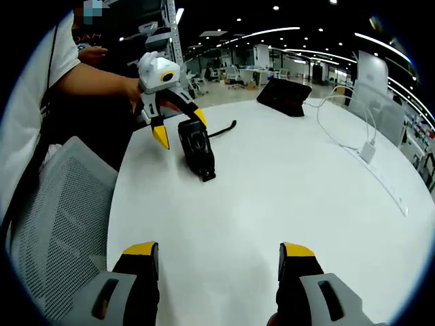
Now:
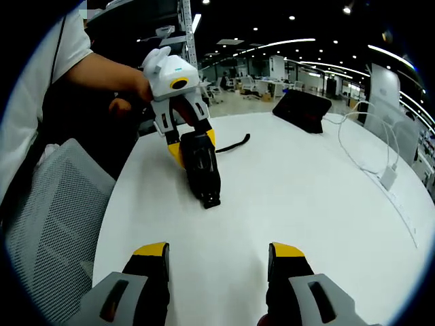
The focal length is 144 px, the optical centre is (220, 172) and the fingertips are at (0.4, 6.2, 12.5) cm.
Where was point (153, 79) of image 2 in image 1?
[147, 75]
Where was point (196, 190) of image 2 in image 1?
[194, 167]
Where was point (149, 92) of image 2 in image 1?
[139, 89]
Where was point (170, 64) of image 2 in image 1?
[160, 62]
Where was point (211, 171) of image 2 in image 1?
[205, 150]
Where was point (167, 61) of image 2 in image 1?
[157, 60]
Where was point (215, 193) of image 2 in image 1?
[211, 168]
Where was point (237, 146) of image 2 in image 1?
[225, 131]
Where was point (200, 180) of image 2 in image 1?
[197, 159]
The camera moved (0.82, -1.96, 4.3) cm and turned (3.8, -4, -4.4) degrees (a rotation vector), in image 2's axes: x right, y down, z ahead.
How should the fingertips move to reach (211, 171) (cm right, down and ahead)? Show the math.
In image 1: (205, 150)
Lens distortion: small
With the camera's turn undone = (205, 150) rotated by (-3.8, 4, 4.4) degrees = (217, 159)
Shift in y = 159 - 171 = -12 px
Pixels from centre = 159 - 172 = -13 px
Depth = (focal length × move down - pixels from centre × move ahead) / shift = (144 × (-1.96) - (-13) × 4.3) / (-12) = (-282.24 - (-55.9)) / (-12) = -226.34 / (-12) = 18.9 cm
Right of the camera = (x - centre x) × depth / focal length = (211 - 220) × 18.9 / 144 = -1.2 cm
Down from the camera = (y - centre y) × depth / focal length = (171 - 172) × 18.9 / 144 = -0.1 cm
From the fingertips = (right, down, depth) - fingertips = (-1.2, -0.1, 18.9) - (0.4, 6.2, 12.5) = (-1.6, -6.3, 6.4) cm
Between the fingers? no
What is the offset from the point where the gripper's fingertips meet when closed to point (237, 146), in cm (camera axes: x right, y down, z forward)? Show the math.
In image 1: (225, 131)
Lens distortion: small
With the camera's turn undone = (225, 131) rotated by (-3.8, 4, 4.4) degrees = (238, 142)
Shift in y = 142 - 146 = -4 px, too small to triangulate
Estimated depth ≈ 33.3 cm
Right of the camera ≈ 4.1 cm
Down from the camera ≈ -6.2 cm
From the fingertips = (right, down, depth) - fingertips = (4.1, -6.2, 33.3) - (0.4, 6.2, 12.5) = (3.7, -12.4, 20.8) cm
Between the fingers? no
